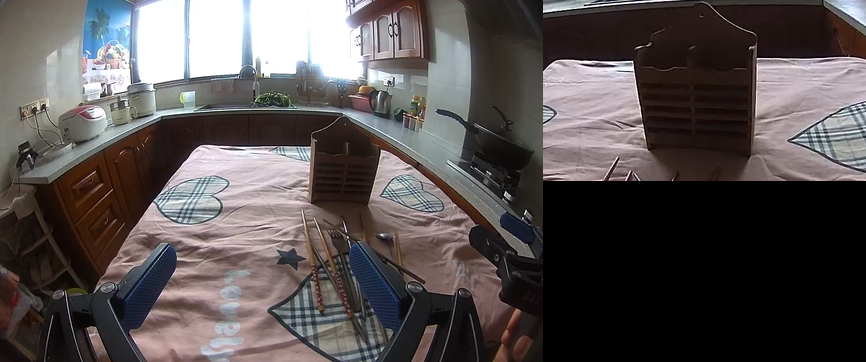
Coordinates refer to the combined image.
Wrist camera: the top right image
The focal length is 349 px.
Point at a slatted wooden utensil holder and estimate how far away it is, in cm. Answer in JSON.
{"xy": [697, 102], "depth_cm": 43.3}
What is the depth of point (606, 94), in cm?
65.5
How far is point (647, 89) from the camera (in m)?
0.440
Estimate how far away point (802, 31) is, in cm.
152.1
